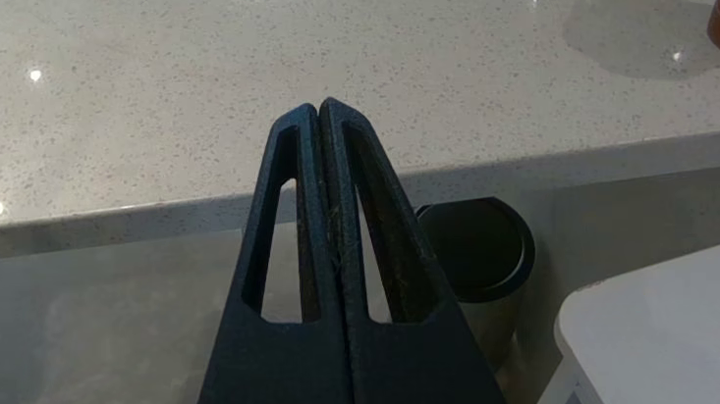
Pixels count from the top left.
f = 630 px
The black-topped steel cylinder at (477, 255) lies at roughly 98 centimeters from the camera.
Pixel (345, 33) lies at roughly 48 centimeters from the camera.
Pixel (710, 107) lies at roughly 43 centimeters from the camera.
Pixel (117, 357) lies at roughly 117 centimeters from the camera.
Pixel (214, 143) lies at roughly 41 centimeters from the camera.
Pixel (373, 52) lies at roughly 46 centimeters from the camera.
